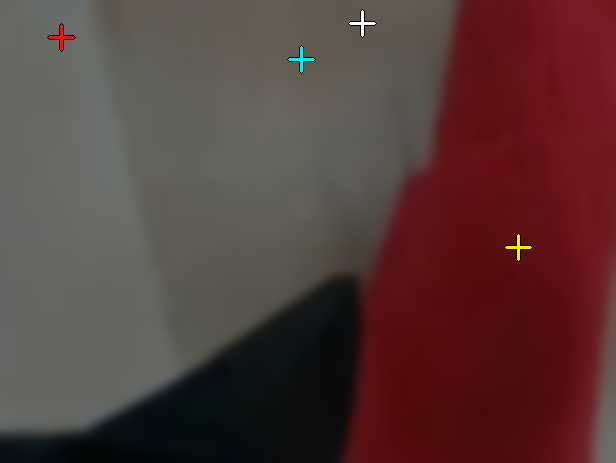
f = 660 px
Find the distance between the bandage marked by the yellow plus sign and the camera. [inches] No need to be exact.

4 inches.

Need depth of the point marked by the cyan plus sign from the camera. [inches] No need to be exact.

6 inches.

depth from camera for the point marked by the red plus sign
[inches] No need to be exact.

7 inches.

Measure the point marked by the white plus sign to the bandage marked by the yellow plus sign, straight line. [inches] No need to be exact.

3 inches.

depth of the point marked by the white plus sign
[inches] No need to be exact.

6 inches.

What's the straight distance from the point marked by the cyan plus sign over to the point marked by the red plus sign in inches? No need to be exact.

2 inches.

